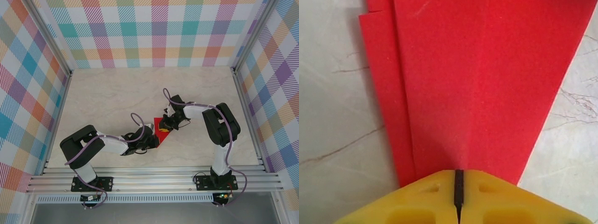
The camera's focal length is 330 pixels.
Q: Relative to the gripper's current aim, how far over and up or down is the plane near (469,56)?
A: 0.1 inches to the right, 1.3 inches up
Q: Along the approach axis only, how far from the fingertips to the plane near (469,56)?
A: 0.8 inches
